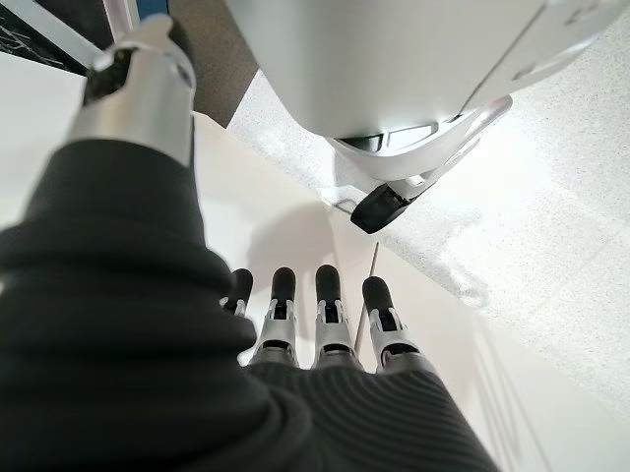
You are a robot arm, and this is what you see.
(1) please estimate depth for point (527,246)
[inches] Leave out the unit.
Solution: 21.5
(2) Tell me the distance from the camera to point (592,84). [inches] Leave out the unit.
Solution: 19.7
(3) Distance from point (249,95) to point (432,267), in inches? Leave out the unit.
Solution: 19.4
(4) What distance separates point (249,95) from the camera, in inches? Leave out the unit.
Solution: 24.7
